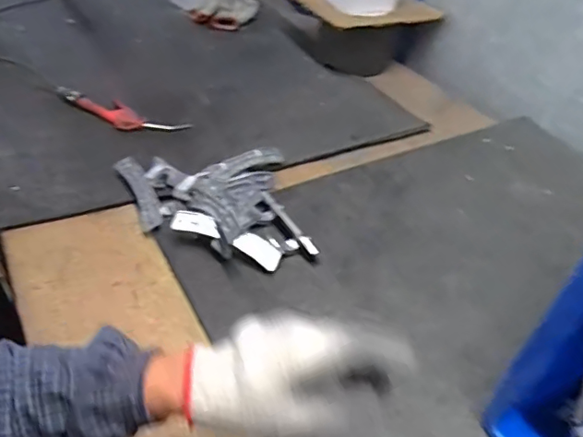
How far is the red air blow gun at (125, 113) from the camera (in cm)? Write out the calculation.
Endpoints: (56, 88), (189, 129)
Real span ~ 26.8 cm
Span in the image = sqrt((189 - 56)**2 + (129 - 88)**2) = 139 px
Focal length ~ 530 px
Distance from the camera = focal length * real span / span in the image = 530 * 26.8 / 139 = 102.2 cm
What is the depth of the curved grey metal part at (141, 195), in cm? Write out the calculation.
Endpoints: (124, 157), (157, 227)
Real span ~ 12.2 cm
Span in the image = sqrt((157 - 124)**2 + (227 - 157)**2) = 77 px
Distance from the camera = focal length * real span / span in the image = 530 * 12.2 / 77 = 84.0 cm
